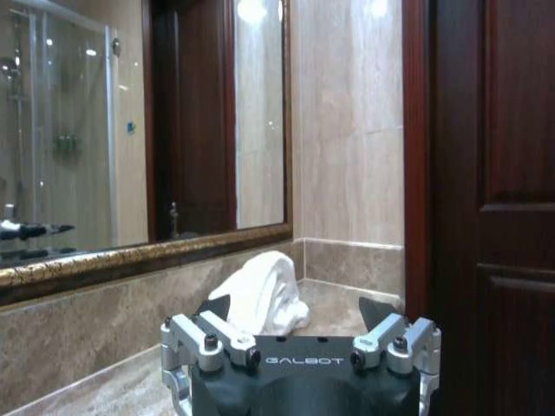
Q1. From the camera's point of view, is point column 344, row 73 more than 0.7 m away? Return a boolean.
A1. true

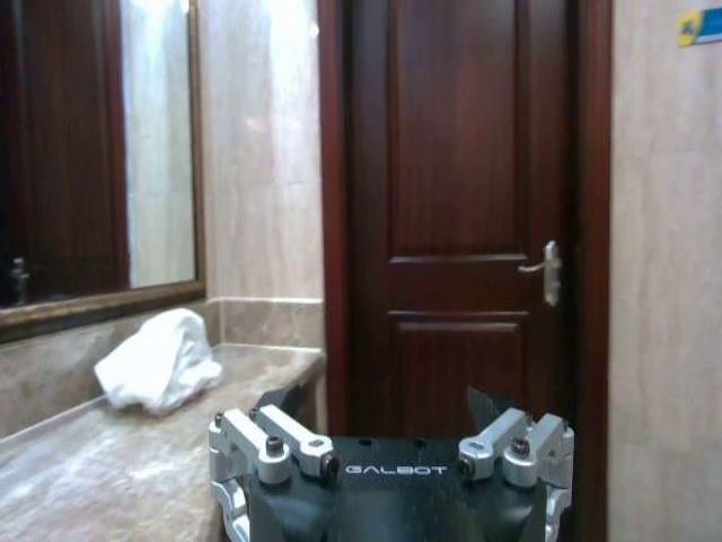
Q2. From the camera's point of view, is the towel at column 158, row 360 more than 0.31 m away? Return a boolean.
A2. true

